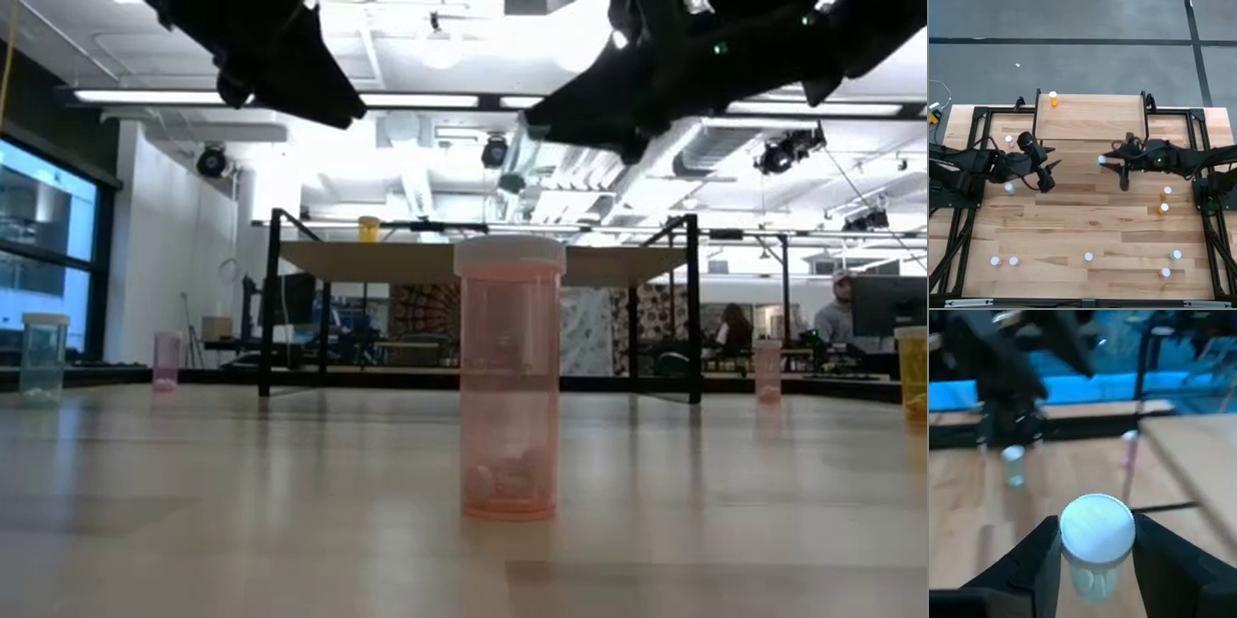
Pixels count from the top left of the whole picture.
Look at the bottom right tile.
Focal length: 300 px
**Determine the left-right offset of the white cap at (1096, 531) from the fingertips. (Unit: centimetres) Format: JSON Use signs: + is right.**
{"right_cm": -0.2}

